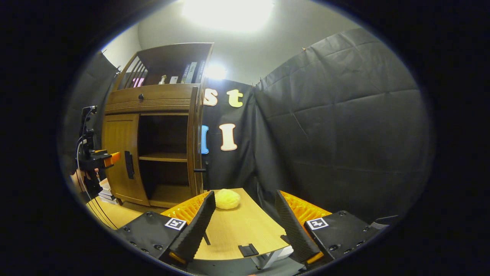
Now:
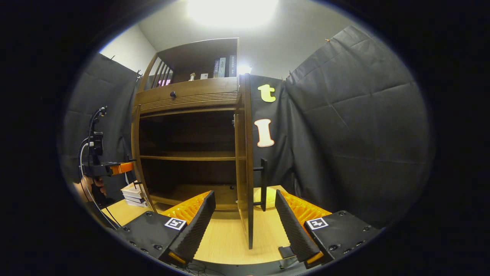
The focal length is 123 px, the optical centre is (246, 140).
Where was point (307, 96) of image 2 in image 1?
[272, 103]
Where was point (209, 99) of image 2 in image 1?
[172, 104]
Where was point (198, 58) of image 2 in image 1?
[173, 60]
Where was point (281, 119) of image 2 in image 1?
[246, 125]
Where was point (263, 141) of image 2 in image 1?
[226, 145]
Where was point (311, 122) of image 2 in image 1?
[273, 128]
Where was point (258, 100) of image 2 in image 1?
[226, 105]
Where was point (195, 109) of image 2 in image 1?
[159, 113]
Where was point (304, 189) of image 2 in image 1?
[266, 192]
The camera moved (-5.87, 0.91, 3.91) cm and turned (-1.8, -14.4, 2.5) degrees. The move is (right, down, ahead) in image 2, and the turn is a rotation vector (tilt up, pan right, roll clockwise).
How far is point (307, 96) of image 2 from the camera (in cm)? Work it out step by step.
Same point in image 1: (272, 103)
Lens distortion: too large to triangulate
Estimated depth ≈ 90.3 cm
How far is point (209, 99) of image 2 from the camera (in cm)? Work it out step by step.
Same point in image 1: (172, 104)
Lens distortion: too large to triangulate
Estimated depth ≈ 44.6 cm
